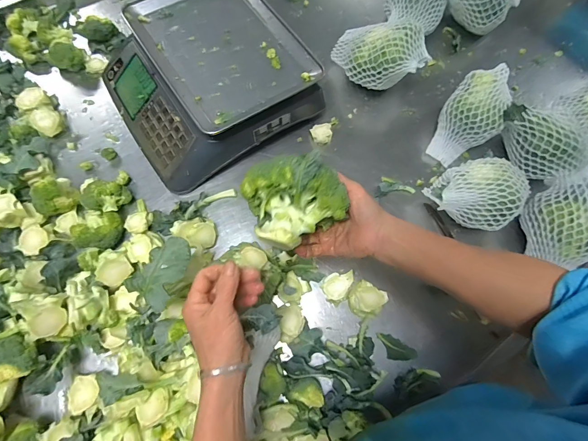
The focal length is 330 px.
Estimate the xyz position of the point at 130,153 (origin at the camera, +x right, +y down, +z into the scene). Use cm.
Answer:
(-30.4, -12.7, 60.9)

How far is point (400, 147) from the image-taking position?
0.637 metres

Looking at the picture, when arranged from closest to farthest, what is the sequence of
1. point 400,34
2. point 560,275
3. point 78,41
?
1. point 560,275
2. point 400,34
3. point 78,41

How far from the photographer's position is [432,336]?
0.541 m

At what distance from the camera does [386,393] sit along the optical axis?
50.1cm

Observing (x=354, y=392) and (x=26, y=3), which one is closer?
(x=354, y=392)

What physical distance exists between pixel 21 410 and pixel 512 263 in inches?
26.54

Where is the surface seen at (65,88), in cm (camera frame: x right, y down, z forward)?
(-46.2, -26.8, 65.6)

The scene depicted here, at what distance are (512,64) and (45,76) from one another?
1.003 m

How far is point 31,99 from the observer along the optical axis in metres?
0.599

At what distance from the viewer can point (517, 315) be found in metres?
0.331

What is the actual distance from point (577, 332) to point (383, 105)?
50.6cm

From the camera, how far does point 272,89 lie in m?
0.539

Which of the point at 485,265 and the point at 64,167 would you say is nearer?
the point at 485,265

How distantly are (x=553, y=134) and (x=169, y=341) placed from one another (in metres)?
0.668

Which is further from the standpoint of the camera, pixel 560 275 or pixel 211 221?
pixel 211 221

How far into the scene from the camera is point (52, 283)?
49.2 centimetres

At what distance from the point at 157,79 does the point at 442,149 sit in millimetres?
538

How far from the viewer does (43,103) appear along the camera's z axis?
593mm

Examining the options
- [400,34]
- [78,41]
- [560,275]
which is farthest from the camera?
[78,41]

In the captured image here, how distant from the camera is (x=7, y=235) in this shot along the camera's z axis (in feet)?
1.771

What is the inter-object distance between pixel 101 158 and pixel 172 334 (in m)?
0.372

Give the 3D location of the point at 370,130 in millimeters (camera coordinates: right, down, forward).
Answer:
(154, -181, 640)
